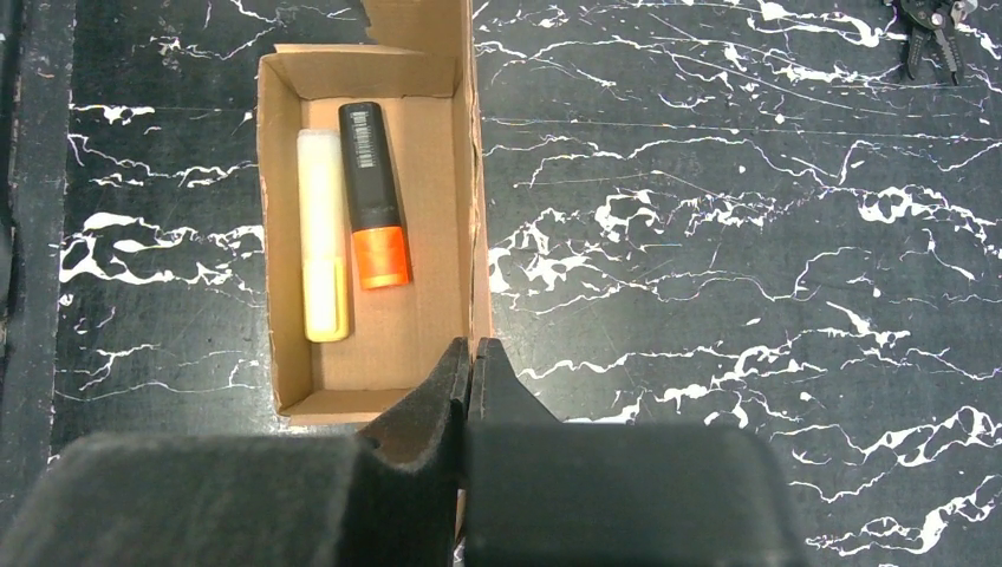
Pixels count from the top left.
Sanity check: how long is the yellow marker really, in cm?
about 12 centimetres
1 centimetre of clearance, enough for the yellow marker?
no
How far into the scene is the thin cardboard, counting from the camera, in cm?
about 29 centimetres
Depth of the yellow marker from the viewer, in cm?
about 28 centimetres
